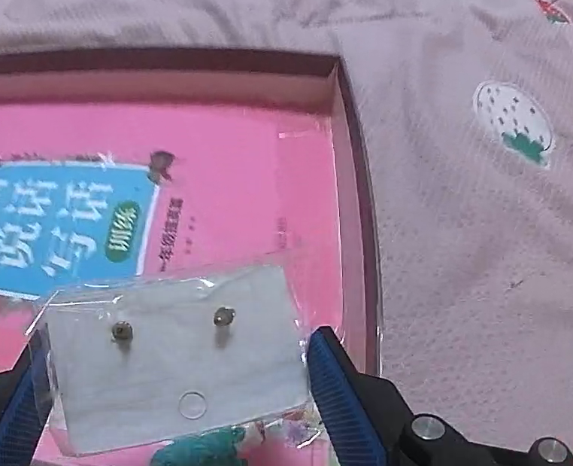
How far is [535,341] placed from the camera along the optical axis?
0.196m

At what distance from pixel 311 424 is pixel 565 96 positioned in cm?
29.8

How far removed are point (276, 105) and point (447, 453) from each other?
23.7 cm

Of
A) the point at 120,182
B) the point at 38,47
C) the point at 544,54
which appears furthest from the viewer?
the point at 544,54

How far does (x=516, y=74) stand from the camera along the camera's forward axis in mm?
306

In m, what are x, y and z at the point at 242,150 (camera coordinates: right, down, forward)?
(-0.024, -0.046, 0.254)

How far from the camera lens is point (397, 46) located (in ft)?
1.029

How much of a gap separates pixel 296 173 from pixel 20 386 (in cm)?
19.1

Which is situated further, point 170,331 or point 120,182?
point 120,182

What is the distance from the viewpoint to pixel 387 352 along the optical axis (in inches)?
7.52

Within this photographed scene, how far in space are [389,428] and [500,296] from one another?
153 mm

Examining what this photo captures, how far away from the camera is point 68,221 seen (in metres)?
0.214

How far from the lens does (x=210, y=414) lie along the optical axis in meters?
0.108

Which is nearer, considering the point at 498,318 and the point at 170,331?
the point at 170,331

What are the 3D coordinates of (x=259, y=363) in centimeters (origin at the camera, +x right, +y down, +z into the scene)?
(-0.6, 3.3, 11.6)

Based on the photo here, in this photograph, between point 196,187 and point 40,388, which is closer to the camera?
point 40,388

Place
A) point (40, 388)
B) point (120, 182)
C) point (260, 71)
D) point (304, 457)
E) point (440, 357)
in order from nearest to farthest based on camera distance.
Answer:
1. point (40, 388)
2. point (304, 457)
3. point (440, 357)
4. point (120, 182)
5. point (260, 71)

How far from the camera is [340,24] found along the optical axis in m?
0.327

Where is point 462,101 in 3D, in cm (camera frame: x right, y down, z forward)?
(11.9, -8.3, 27.9)

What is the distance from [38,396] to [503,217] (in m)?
0.227

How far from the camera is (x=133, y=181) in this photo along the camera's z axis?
0.765 ft

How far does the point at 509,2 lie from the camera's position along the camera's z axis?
37.6 cm

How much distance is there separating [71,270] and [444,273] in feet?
0.583
